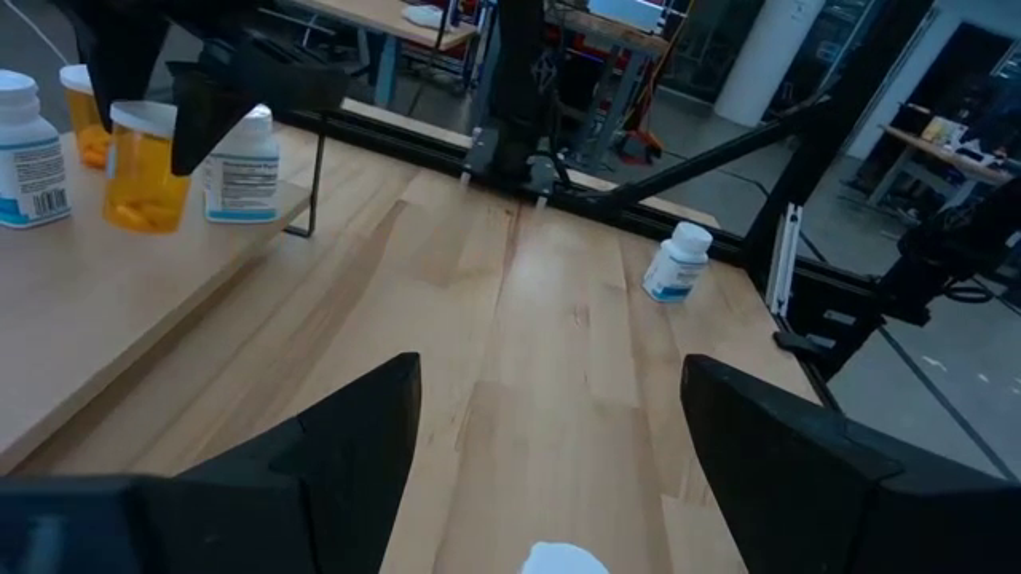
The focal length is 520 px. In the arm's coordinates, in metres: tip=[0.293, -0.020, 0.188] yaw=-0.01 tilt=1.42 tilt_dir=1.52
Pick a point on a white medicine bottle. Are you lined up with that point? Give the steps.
White medicine bottle: at (243, 161)
Spot straight below the gripper: below the picture
Offset right in the picture: about -0.188 m
Offset up in the picture: about 0.275 m
Picture right, in the arm's axes = (cos(yaw), sin(yaw)) = (cos(-0.01), sin(-0.01)) = (1.000, -0.010)
Picture up, in the arm's axes = (-sin(yaw), cos(yaw)) = (0.010, 1.000)
Move = offset right * picture right + offset up * picture up = -0.188 * (1.000, -0.010) + 0.275 * (0.010, 1.000) = (-0.185, 0.277) m
Goal = tip + move = (0.293, -0.020) + (-0.185, 0.277) = (0.108, 0.257) m
Distance to move = sqrt((-0.185)^2 + 0.277^2) = 0.333 m
Lined up (within 0.02 m)? 0.333 >= 0.02, so no
